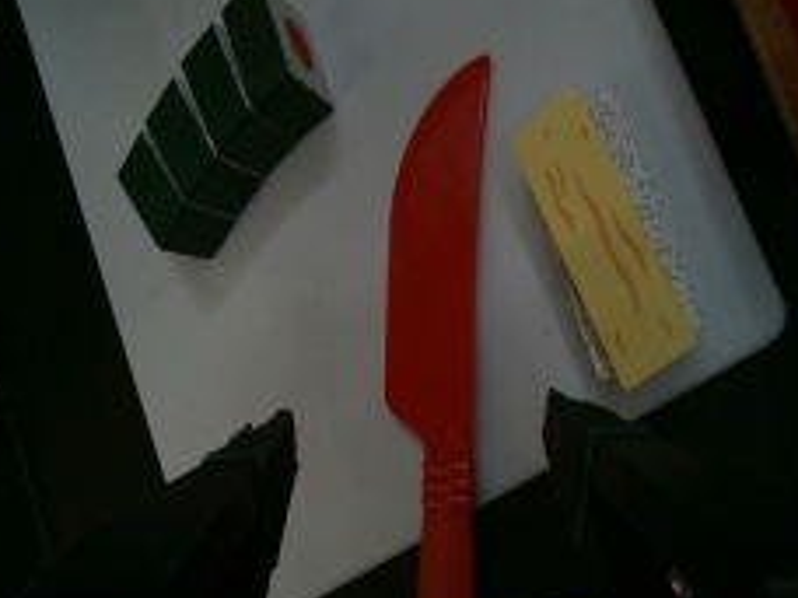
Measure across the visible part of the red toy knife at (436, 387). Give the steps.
Physical size ~ 3.6 cm
Edge pixels: (388, 386), (475, 388)
Size in the image = sqrt((475 - 388)**2 + (388 - 386)**2) = 87 px
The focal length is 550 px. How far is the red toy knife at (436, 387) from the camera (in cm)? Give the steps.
Depth = focal length * physical size / size in the image = 550 * 3.6 / 87 = 22.8 cm
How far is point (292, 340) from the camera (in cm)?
24.6
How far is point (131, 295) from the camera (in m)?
0.28
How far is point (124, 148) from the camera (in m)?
0.28
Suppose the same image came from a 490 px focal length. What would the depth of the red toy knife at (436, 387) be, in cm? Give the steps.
Depth = focal length * physical size / size in the image = 490 * 3.6 / 87 = 20.3 cm
